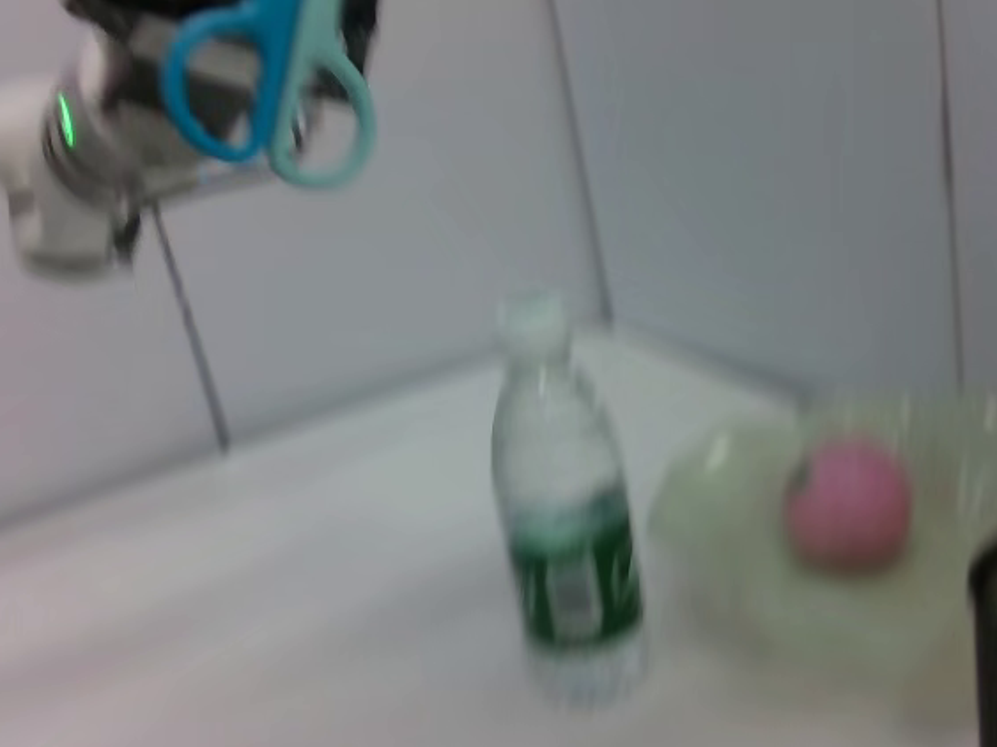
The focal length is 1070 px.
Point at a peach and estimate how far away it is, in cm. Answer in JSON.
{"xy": [847, 500], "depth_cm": 53.4}
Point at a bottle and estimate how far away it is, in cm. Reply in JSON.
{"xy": [565, 515], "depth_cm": 46.5}
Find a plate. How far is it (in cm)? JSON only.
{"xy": [742, 515], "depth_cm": 58.8}
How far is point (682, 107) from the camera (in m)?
0.790
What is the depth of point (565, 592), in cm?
47.4
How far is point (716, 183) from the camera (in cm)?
78.4
